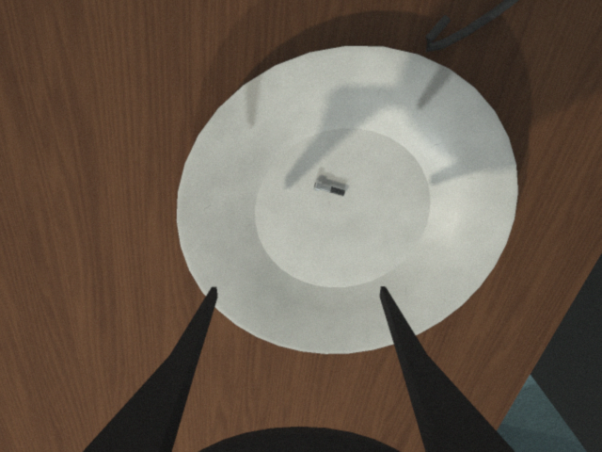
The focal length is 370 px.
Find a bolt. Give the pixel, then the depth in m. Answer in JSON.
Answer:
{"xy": [327, 188], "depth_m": 0.208}

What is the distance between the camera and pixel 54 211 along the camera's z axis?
21.6 centimetres

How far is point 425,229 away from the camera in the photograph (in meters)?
0.228

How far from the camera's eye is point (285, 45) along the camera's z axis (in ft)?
0.593

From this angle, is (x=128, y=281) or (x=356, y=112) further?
(x=128, y=281)

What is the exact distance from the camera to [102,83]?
18.5 cm

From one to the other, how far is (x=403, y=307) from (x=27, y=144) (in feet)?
0.791

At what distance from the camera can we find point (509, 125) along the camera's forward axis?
0.672 feet

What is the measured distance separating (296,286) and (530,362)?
0.208m

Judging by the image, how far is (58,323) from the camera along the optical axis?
0.836ft

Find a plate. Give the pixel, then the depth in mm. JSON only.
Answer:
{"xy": [388, 219], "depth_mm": 224}

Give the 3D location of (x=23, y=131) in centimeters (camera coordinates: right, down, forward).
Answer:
(-14.7, -5.0, 19.4)

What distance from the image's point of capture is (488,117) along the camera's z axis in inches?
7.02

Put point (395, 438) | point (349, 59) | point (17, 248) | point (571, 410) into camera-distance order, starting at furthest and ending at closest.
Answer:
point (571, 410) → point (395, 438) → point (17, 248) → point (349, 59)

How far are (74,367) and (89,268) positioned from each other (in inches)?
3.73

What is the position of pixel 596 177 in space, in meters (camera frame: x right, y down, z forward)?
(0.180, -0.029, 0.222)

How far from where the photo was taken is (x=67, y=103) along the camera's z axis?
0.188 m

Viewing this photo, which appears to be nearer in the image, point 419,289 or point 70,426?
point 419,289

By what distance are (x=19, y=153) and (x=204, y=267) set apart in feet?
0.385
